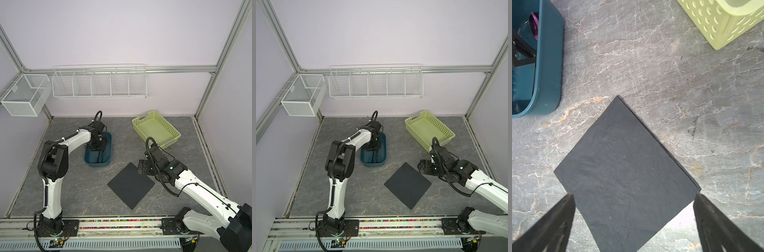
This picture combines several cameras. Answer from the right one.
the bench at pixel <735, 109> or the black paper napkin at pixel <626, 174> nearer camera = bench
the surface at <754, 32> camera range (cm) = 20.2
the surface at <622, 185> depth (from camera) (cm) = 24.7
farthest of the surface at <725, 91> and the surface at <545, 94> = surface at <545, 94>
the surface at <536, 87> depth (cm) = 22.3
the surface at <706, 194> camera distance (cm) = 21.2
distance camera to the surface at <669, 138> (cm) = 23.0
